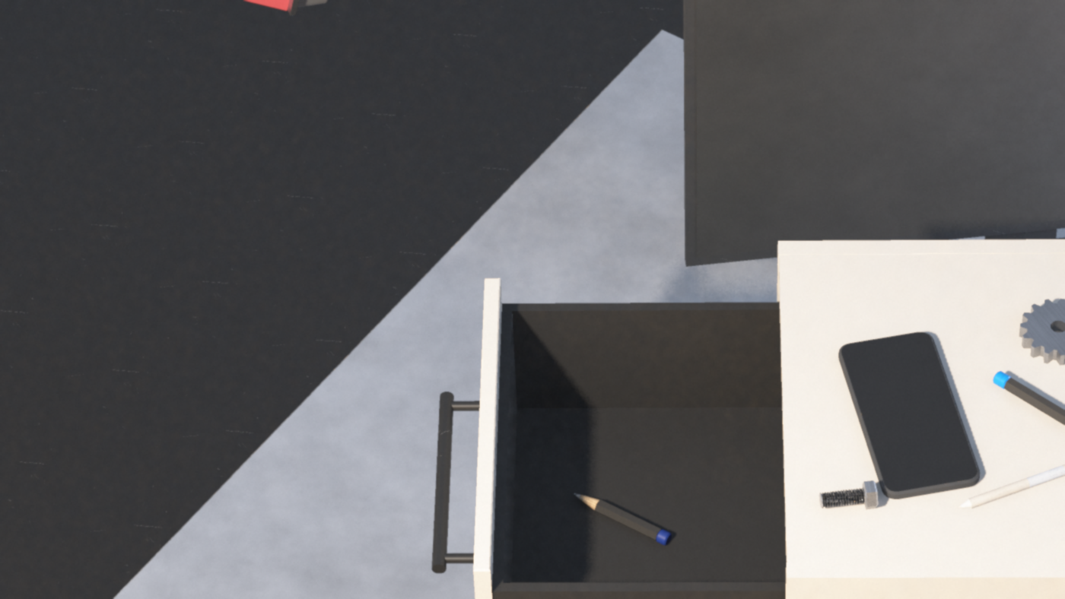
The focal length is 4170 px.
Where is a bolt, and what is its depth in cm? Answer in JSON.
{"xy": [851, 496], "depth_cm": 296.9}
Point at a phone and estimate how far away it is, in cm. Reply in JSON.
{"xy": [908, 415], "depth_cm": 302.6}
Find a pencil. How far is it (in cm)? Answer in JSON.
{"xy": [627, 519], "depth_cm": 316.8}
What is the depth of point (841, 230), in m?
3.43
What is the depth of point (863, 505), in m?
2.98
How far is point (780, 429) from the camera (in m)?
3.24
